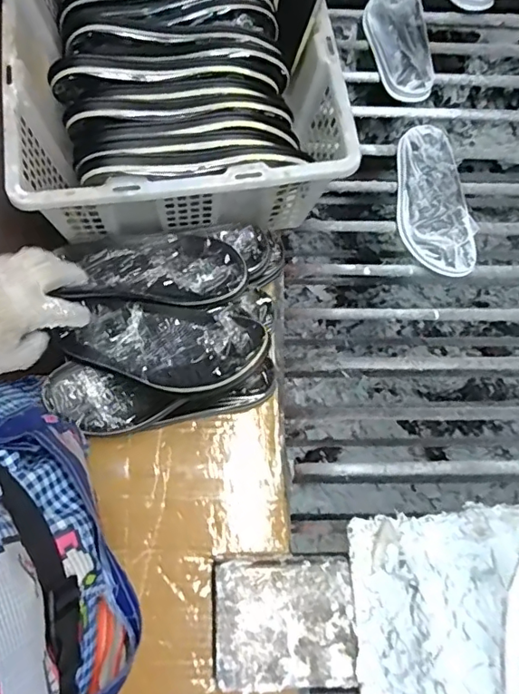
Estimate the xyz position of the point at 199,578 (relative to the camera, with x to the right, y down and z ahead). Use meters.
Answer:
(-0.064, 0.237, 0.546)

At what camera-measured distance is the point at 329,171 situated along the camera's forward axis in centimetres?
50.7

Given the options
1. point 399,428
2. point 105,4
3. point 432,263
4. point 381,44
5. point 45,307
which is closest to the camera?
point 45,307

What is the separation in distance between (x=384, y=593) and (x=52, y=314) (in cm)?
41.6

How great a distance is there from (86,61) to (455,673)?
2.142 ft

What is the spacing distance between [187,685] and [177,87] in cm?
59.0

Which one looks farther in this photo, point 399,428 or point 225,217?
point 399,428

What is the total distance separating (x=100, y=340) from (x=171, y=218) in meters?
0.16

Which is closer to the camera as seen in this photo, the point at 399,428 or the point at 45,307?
the point at 45,307

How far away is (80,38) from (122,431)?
0.40 metres

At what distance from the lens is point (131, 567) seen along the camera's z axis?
0.54m

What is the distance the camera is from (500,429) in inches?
48.58

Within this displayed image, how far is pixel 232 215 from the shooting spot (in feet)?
1.94

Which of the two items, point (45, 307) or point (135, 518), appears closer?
point (45, 307)

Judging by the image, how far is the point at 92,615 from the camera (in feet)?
1.21

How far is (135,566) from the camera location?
53.8 centimetres

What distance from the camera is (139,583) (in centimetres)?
53.4

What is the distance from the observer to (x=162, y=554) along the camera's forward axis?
0.55 meters

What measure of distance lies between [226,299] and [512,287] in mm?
907

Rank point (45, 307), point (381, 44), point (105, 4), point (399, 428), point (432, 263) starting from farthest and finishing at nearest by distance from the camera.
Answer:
point (399, 428), point (381, 44), point (432, 263), point (105, 4), point (45, 307)

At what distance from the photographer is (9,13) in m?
0.53

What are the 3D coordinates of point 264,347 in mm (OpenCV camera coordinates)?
(4, -1, 486)

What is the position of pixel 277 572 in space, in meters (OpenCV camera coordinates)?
(0.016, 0.223, 0.534)
